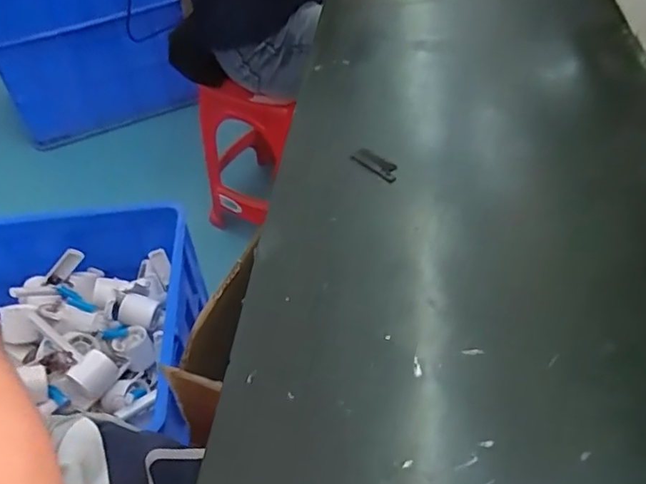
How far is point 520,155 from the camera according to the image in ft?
1.437

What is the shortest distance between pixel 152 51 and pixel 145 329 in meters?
1.141

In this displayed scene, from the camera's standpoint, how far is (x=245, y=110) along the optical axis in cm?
125.0

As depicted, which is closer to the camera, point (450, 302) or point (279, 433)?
point (279, 433)

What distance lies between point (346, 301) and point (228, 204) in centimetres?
113.5

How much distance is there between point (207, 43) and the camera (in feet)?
3.790

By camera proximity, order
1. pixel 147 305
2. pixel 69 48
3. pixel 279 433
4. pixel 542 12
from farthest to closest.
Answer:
pixel 69 48
pixel 147 305
pixel 542 12
pixel 279 433

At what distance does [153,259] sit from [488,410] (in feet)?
3.103

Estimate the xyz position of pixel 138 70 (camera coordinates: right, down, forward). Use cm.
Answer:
(-58.8, -54.2, 183.2)

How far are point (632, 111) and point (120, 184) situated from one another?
1.872 m

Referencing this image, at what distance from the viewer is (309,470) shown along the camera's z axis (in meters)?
0.262

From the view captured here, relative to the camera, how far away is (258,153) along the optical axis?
5.672 ft

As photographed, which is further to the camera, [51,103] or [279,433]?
[51,103]

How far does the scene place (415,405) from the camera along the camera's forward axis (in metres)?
0.281

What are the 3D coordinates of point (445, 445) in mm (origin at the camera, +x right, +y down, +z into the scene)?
(59, 100, 263)

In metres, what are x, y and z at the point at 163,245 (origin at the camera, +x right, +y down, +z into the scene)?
(-0.317, 0.010, 1.108)

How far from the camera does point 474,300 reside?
322 mm

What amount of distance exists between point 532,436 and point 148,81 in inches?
71.65

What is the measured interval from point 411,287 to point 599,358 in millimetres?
109

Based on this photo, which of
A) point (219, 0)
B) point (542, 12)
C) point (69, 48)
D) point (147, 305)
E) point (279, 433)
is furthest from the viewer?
point (69, 48)

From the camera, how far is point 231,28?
1153 millimetres

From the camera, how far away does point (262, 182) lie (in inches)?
70.98
